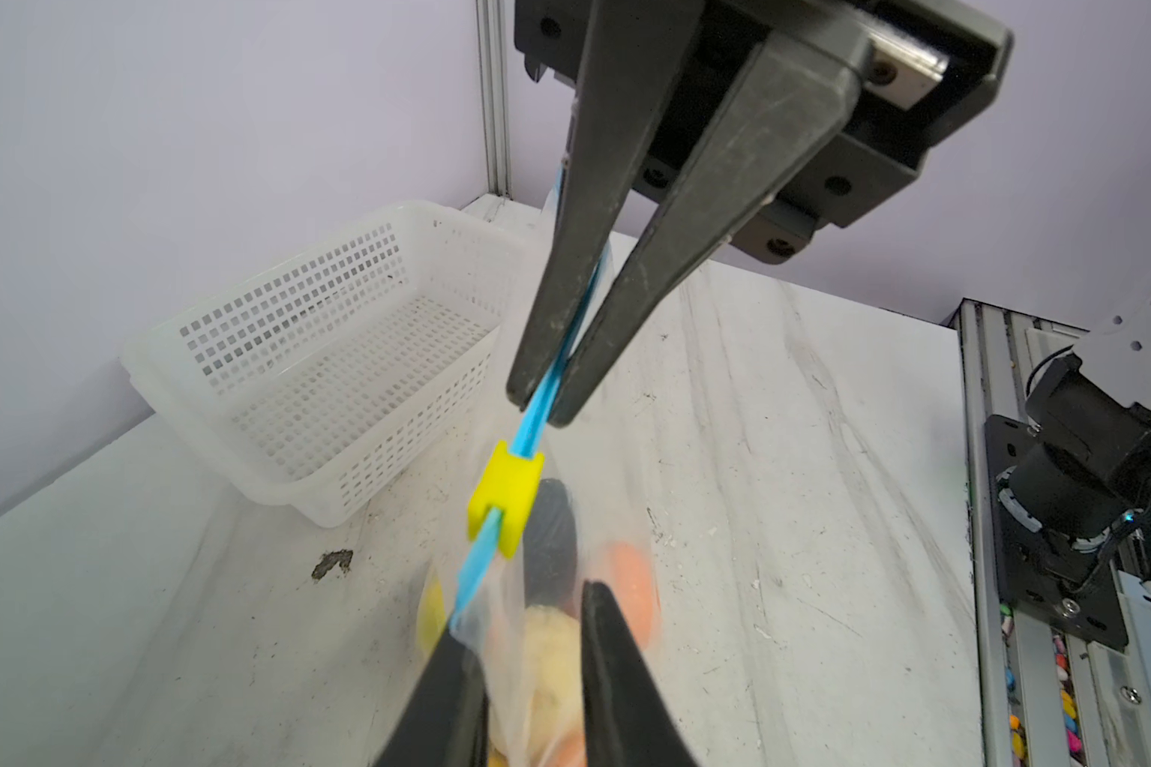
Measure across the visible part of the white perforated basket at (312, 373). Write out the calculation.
Actual span ≈ 35.2 cm
Edge pixels: (205, 459), (478, 221)
Apparent span = sqrt((478 - 205)^2 + (459 - 221)^2) = 362 px
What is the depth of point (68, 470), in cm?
49.1
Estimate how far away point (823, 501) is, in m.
0.439
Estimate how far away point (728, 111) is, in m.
0.094
